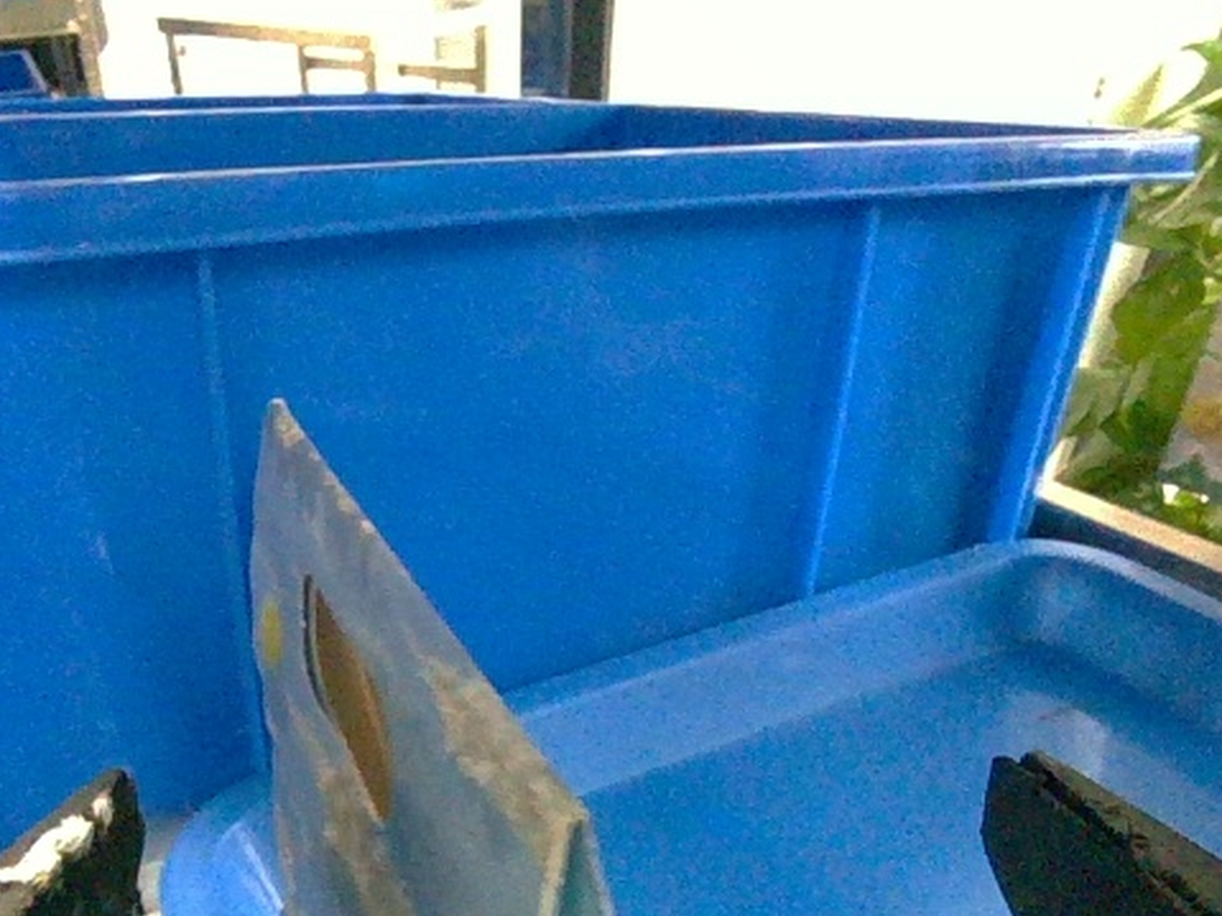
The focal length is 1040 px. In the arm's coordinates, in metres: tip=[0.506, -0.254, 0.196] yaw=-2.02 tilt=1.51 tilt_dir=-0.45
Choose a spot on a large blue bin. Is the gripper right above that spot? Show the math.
Large blue bin: pixel (626, 361)
Where the gripper would land: (575, 803)
Error right in the picture ≈ 0.034 m
Error up in the picture ≈ 0.213 m
Picture right, in the arm's axes = (cos(yaw), sin(yaw)) = (cos(-2.02), sin(-2.02)) = (-0.434, -0.901)
Picture up, in the arm's axes = (-sin(yaw), cos(yaw)) = (0.901, -0.434)
Move = error right × picture right + error up × picture up = 0.034 × (-0.434, -0.901) + 0.213 × (0.901, -0.434) = (0.177, -0.123) m
Target = tip + move = (0.506, -0.254) + (0.177, -0.123) = (0.683, -0.377) m
Length of the move = √(0.177² + (-0.123)²) = 0.216 m
Lined up (within 0.02 m)? 0.216 ≥ 0.02, so no
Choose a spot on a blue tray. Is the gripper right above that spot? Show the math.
Blue tray: pixel (779, 769)
Where the gripper would land: (575, 803)
Error right in the picture ≈ 0.090 m
Error up in the picture ≈ 0.169 m
Picture right, in the arm's axes = (cos(yaw), sin(yaw)) = (cos(-2.02), sin(-2.02)) = (-0.434, -0.901)
Picture up, in the arm's axes = (-sin(yaw), cos(yaw)) = (0.901, -0.434)
Move = error right × picture right + error up × picture up = 0.090 × (-0.434, -0.901) + 0.169 × (0.901, -0.434) = (0.113, -0.154) m
Target = tip + move = (0.506, -0.254) + (0.113, -0.154) = (0.619, -0.408) m
Length of the move = √(0.113² + (-0.154)²) = 0.191 m
Lined up (within 0.02 m)? 0.191 ≥ 0.02, so no
